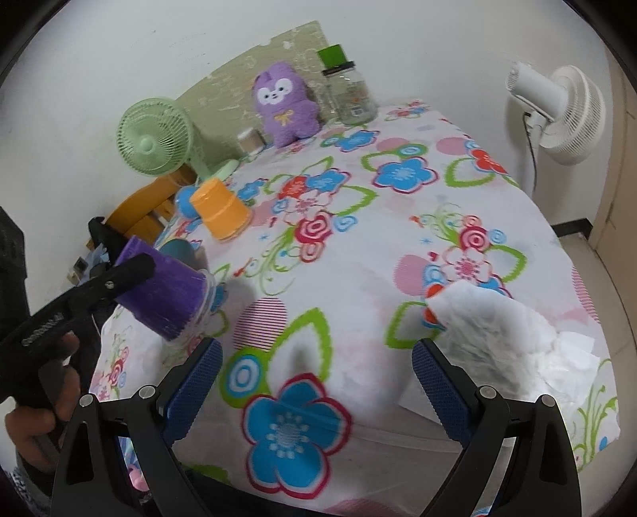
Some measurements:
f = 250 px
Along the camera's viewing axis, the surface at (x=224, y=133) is 610 millimetres out.
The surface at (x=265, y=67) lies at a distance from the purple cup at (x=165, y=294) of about 624 millimetres.
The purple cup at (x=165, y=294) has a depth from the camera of 158 millimetres.
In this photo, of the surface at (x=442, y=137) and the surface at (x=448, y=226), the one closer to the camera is the surface at (x=448, y=226).
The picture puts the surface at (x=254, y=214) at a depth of 360 millimetres.
